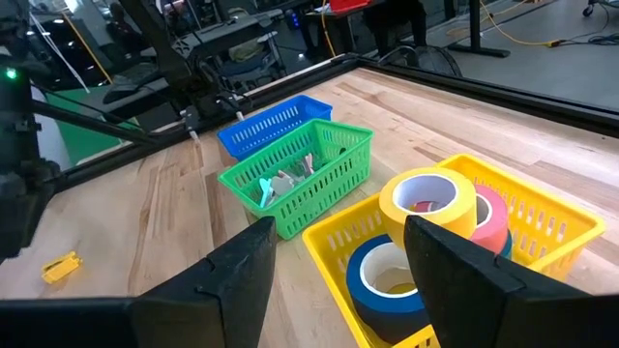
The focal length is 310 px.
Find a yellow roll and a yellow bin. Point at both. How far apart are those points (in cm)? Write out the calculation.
Yellow roll: at (439, 185), depth ≈ 21.7 cm
Yellow bin: at (553, 227), depth ≈ 19.9 cm
Difference across the image ≈ 7.2 cm
Depth difference = 21.7 − 19.9 = 1.8 cm
Distance = √(difference across the image² + depth difference²) = √(7.2² + 1.8²) = 7.4 cm
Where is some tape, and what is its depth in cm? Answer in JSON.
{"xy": [392, 312], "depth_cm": 17.1}
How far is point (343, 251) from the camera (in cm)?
25.4
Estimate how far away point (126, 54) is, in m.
3.055
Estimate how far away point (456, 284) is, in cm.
7.5
